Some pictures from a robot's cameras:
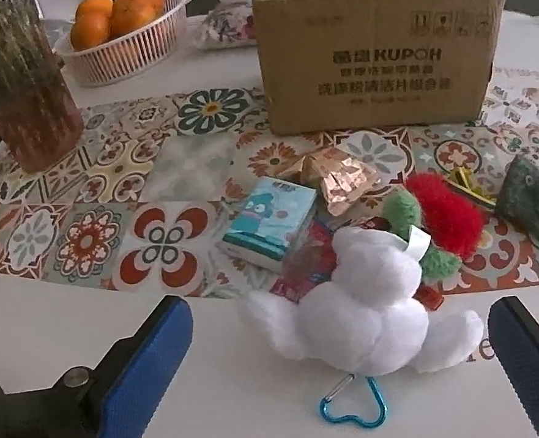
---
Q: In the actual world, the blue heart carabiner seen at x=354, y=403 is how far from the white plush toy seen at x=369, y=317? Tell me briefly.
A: Roughly 7.2 centimetres.
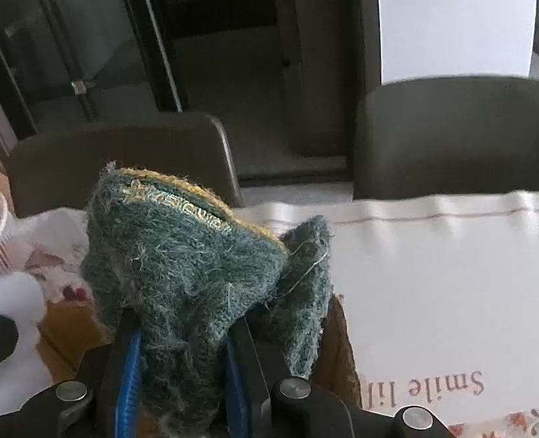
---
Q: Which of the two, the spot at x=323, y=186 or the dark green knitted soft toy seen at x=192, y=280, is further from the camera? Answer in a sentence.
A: It would be the spot at x=323, y=186.
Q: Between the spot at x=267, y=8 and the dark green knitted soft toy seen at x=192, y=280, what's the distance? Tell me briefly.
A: Best guess: 309.9 centimetres.
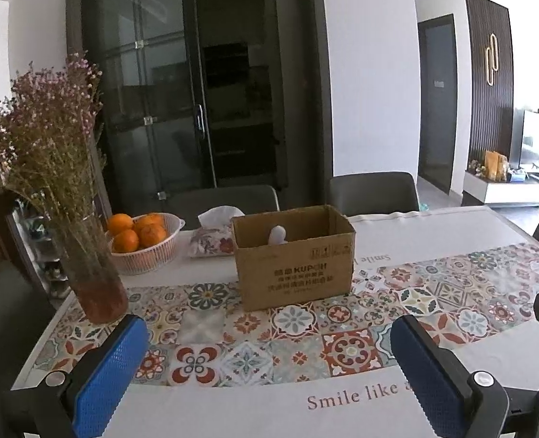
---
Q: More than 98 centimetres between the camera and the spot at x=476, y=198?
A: Yes.
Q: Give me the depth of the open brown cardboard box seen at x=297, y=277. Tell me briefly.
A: Roughly 56.9 centimetres from the viewpoint.
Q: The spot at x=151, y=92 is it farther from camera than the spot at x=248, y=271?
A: Yes.
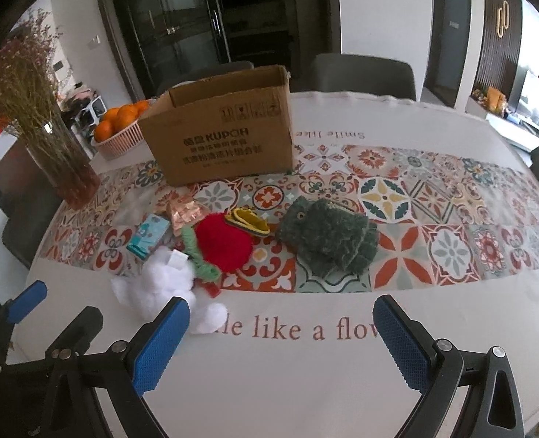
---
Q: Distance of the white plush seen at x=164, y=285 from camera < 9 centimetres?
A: No.
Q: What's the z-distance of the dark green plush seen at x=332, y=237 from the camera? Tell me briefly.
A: 25.8 centimetres or so.
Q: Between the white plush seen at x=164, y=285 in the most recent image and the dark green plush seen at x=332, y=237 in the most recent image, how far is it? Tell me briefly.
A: About 19.6 centimetres, straight-line.
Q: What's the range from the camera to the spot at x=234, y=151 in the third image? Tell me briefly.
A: Depth: 202.8 centimetres.
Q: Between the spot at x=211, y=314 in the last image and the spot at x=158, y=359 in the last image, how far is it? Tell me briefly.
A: Around 15.4 centimetres.
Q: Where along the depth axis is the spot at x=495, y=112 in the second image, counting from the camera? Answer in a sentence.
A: That's 53.2 centimetres.
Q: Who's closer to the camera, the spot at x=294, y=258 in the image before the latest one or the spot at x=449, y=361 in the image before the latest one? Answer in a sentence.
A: The spot at x=449, y=361 in the image before the latest one is the nearer one.
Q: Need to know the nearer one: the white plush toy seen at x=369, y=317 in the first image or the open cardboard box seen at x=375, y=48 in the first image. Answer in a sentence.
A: The white plush toy is closest.
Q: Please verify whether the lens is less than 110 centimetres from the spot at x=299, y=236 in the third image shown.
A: Yes.
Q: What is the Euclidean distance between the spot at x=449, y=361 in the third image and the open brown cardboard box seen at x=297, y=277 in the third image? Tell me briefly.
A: Straight line: 50.1 centimetres.
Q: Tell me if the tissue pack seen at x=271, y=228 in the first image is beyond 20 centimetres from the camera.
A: Yes.
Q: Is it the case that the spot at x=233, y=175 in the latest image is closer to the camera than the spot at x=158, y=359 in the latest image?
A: No.
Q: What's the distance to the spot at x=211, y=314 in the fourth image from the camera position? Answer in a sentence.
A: Its depth is about 21.8 centimetres.
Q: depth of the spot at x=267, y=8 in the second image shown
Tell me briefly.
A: Maybe 277.0 centimetres.
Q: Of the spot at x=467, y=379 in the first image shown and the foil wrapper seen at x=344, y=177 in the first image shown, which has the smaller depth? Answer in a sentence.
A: The nearer one is the spot at x=467, y=379 in the first image shown.
